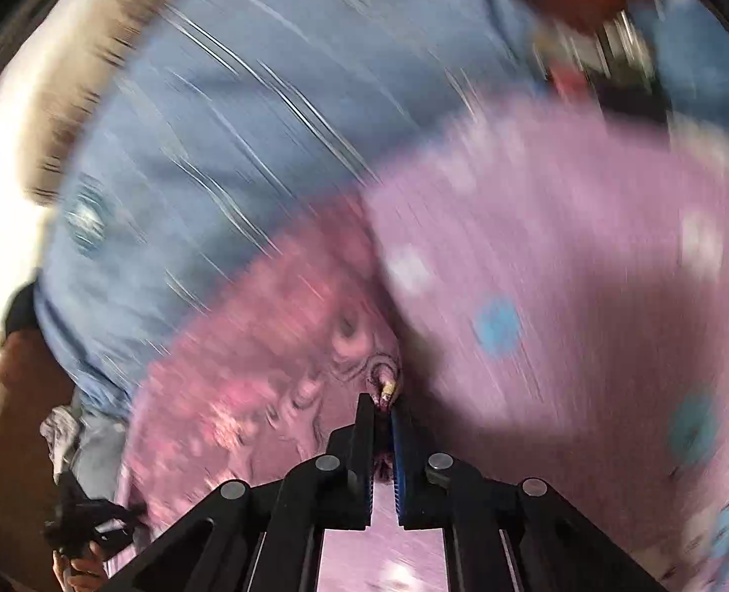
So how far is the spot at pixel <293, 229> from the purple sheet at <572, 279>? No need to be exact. That's roughly 29 cm.
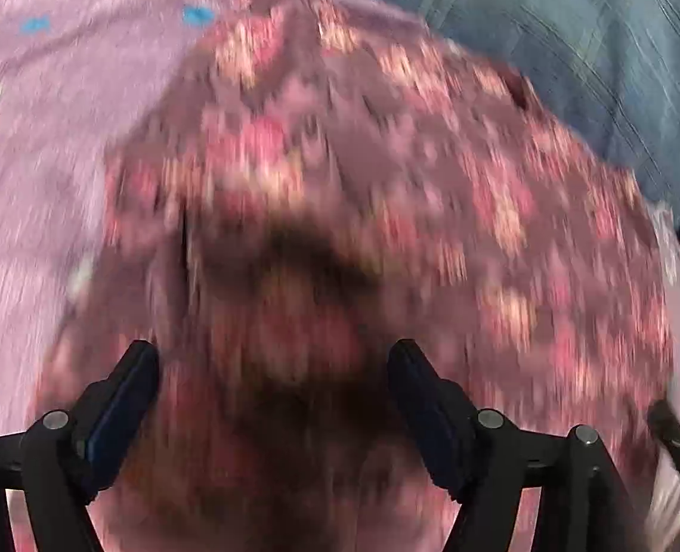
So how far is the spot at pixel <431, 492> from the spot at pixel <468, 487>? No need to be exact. That's roughly 6 cm.
